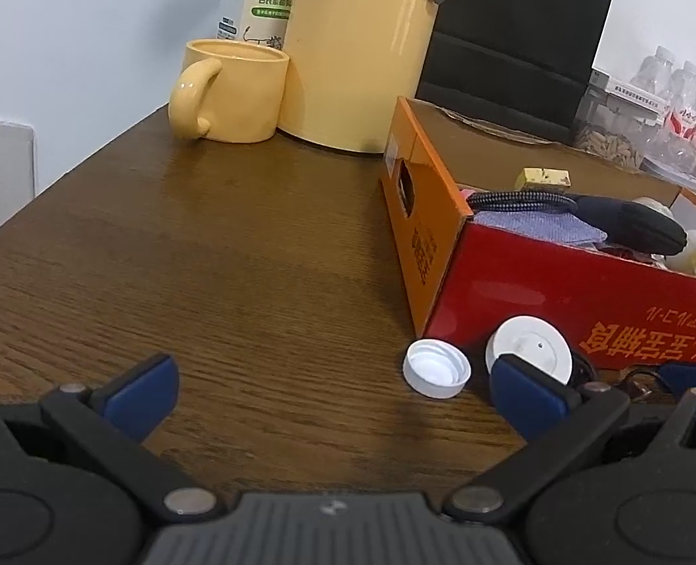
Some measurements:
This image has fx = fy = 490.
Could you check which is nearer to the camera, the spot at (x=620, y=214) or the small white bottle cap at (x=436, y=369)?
It's the small white bottle cap at (x=436, y=369).
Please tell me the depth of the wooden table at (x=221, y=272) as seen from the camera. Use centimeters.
That's 25.2 cm.
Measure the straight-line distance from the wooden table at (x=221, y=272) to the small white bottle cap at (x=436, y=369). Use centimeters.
Looks like 12.0 cm.
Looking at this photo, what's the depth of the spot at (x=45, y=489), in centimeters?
About 5.6 cm.
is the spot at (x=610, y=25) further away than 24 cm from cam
yes
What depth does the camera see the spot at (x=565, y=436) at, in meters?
About 0.077 m from the camera.
